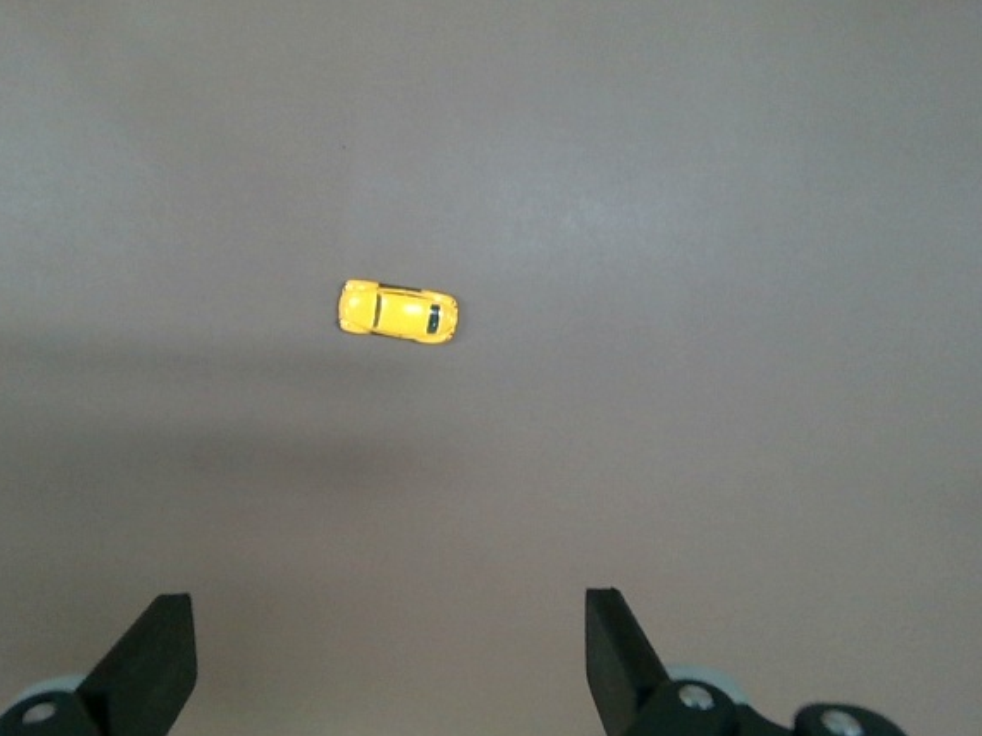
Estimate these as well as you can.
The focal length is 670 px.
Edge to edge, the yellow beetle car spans 0.04 metres.
